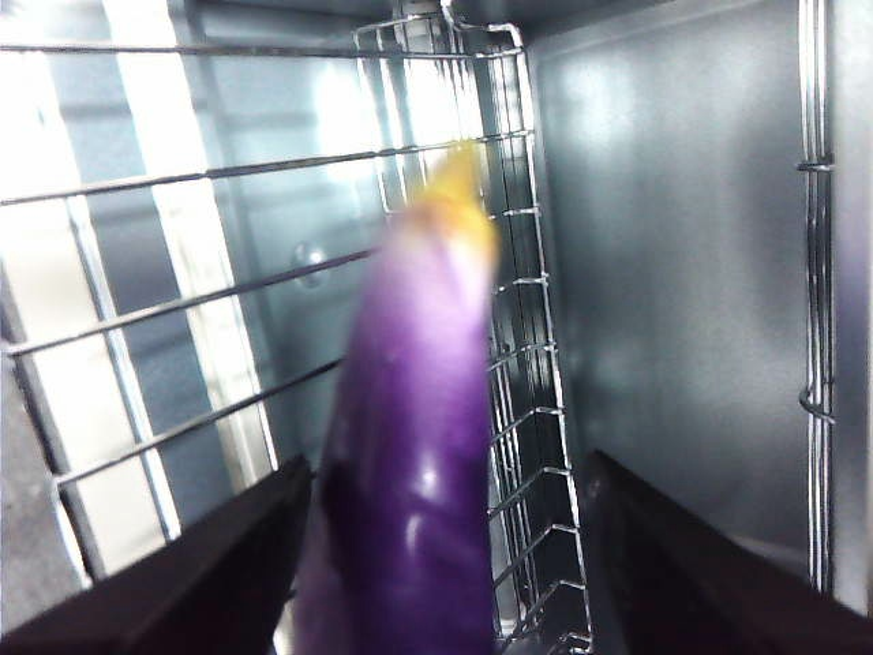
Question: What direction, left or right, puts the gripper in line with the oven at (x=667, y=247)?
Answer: right

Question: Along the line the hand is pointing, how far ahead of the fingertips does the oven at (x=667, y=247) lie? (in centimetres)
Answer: about 14.1 cm

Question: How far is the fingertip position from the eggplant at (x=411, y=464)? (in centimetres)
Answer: about 1.4 cm

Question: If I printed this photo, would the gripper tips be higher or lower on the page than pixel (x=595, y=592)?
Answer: higher

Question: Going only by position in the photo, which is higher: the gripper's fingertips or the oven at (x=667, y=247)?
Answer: the oven at (x=667, y=247)

